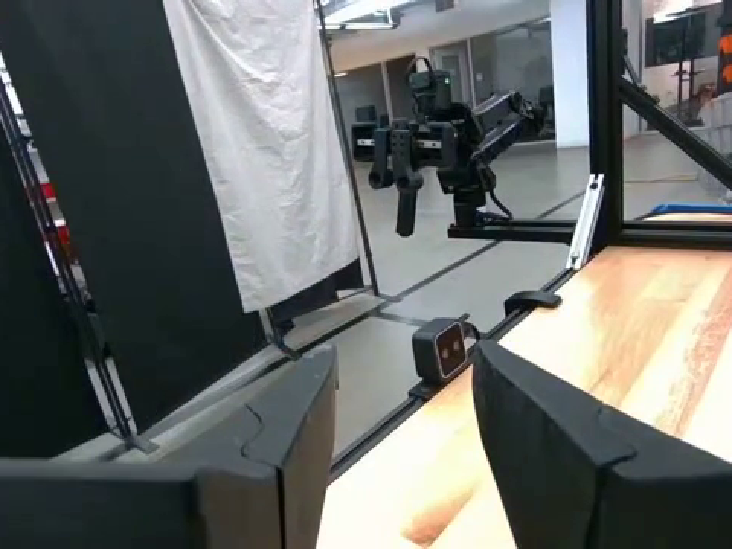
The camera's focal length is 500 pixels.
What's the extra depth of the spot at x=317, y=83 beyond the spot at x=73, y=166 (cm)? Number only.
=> 98
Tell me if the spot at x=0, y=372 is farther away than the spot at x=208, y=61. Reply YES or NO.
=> NO
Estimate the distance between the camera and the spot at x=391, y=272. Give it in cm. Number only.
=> 354
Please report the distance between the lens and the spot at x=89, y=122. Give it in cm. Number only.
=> 181
